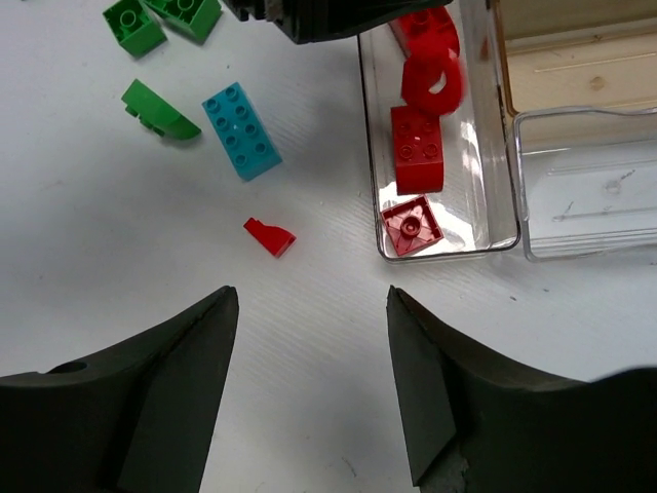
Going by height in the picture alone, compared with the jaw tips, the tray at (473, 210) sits higher.
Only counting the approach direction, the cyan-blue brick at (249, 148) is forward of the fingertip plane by 0.156 metres.
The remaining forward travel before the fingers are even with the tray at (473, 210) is 0.118 metres.
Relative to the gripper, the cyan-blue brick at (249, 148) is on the left.
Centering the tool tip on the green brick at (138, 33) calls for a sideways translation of 0.141 metres left.
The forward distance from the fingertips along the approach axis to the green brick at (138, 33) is 0.239 metres.
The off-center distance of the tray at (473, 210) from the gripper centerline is 0.106 metres right.
